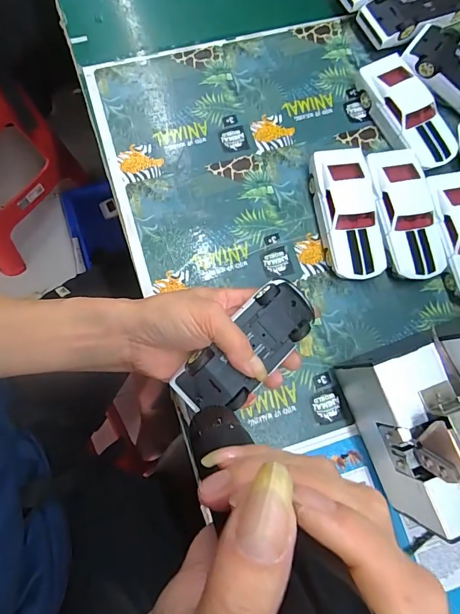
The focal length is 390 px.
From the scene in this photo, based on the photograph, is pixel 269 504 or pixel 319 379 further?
pixel 319 379

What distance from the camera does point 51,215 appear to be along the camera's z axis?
1115 millimetres

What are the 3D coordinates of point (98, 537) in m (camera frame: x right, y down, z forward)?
(-0.157, 0.270, 0.474)

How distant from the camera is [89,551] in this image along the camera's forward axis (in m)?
0.46

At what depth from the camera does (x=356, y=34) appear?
1.472 feet

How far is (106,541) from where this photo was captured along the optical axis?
472mm

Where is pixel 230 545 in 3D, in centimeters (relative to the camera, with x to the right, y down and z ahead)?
(-0.1, 6.9, 11.9)

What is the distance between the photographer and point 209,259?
0.38m

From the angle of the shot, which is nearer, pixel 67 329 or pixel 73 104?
pixel 67 329

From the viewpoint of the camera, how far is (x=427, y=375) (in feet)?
0.99

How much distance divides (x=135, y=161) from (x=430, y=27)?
0.34 meters

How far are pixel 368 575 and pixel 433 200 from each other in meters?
0.35

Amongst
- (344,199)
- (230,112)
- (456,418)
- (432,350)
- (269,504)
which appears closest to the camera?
(269,504)

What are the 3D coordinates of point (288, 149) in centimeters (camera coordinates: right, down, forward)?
(6.1, -16.9, 41.1)

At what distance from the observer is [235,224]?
388 mm

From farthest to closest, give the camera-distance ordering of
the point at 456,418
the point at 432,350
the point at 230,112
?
the point at 230,112
the point at 432,350
the point at 456,418

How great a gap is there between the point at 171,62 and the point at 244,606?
46.9 cm

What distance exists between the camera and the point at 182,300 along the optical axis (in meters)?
0.30

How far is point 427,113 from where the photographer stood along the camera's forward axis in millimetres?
403

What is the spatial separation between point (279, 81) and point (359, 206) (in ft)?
0.57

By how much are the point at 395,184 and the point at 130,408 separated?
796 mm

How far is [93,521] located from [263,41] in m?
0.60

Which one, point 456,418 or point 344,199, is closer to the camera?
point 456,418
